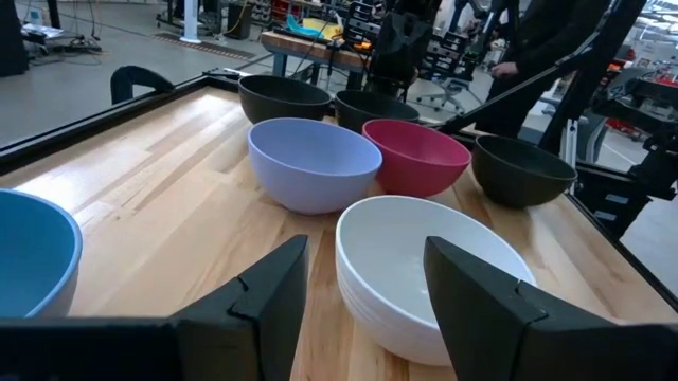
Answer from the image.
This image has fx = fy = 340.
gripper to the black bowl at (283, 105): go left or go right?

Left.

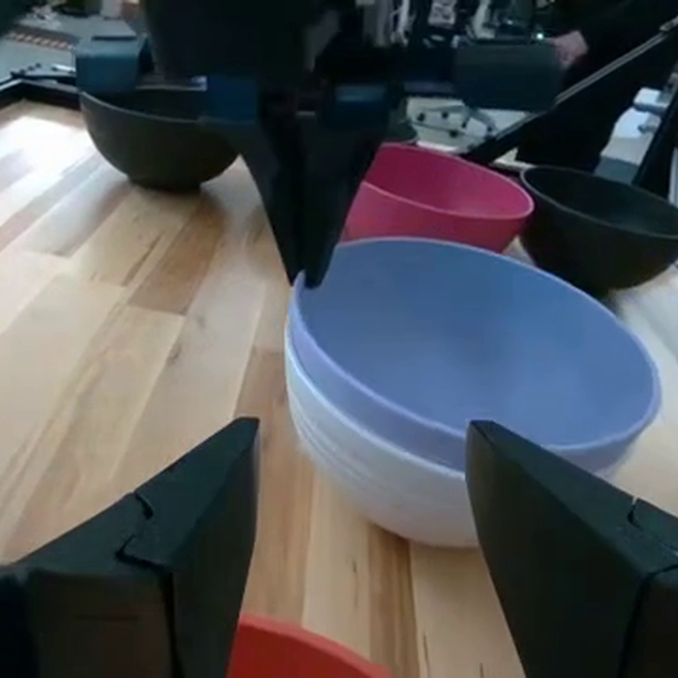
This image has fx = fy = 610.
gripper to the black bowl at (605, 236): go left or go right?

Right.

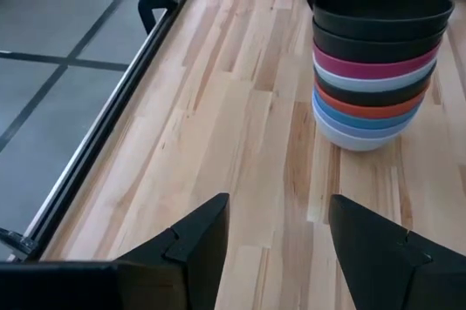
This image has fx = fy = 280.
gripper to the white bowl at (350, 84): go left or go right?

Right.

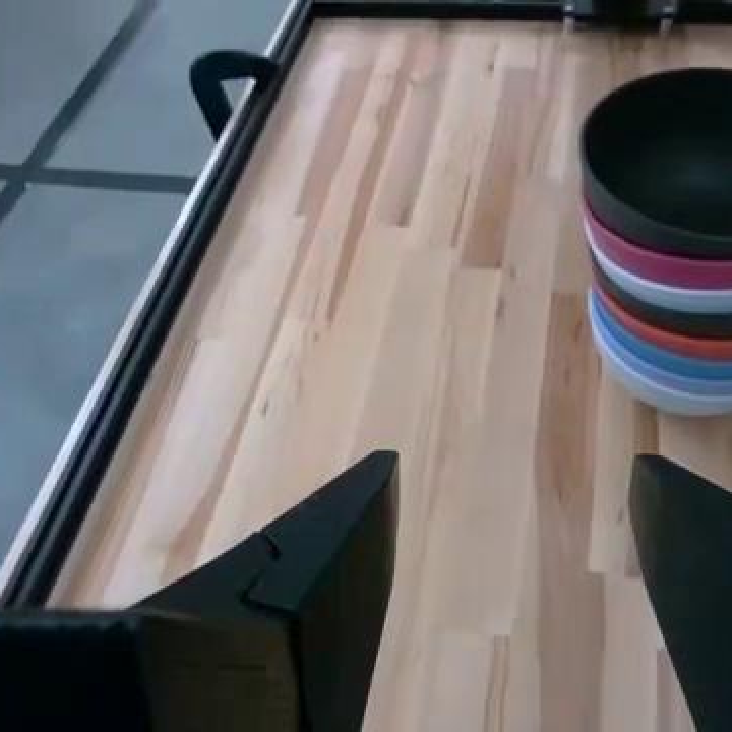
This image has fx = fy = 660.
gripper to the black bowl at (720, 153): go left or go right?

Right.

